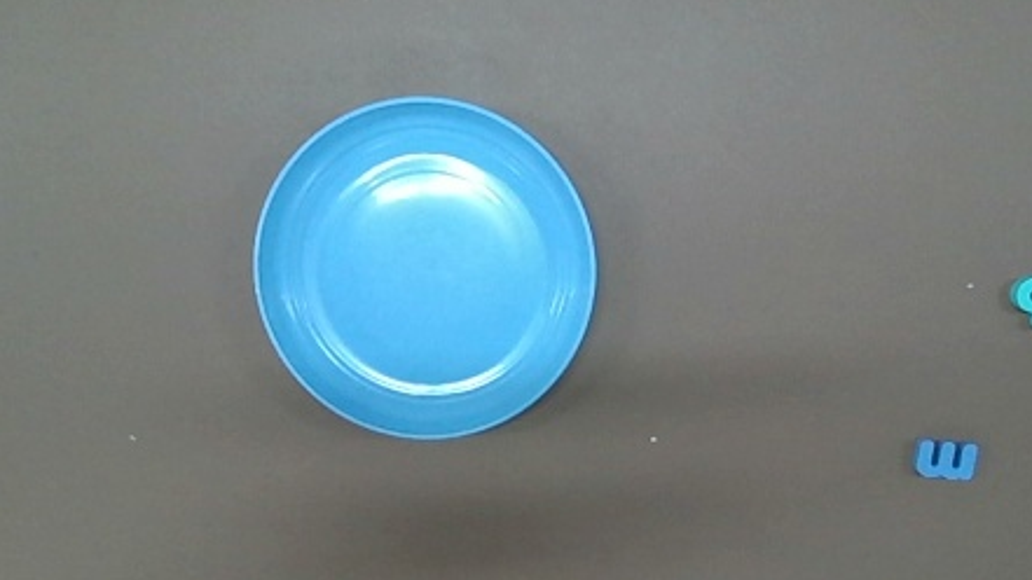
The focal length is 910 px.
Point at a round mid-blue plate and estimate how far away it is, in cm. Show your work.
Pixel: (424, 246)
Opposite edges: (256, 268), (595, 268)
Size in pixels = 595 − 256 = 339 px
True size ≈ 19.7 cm
Distance = focal length × true size ÷ size in pixels = 910 × 19.7 ÷ 339 = 52.9 cm
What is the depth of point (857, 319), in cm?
55.2
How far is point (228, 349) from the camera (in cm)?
55.6
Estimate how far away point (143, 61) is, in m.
0.525
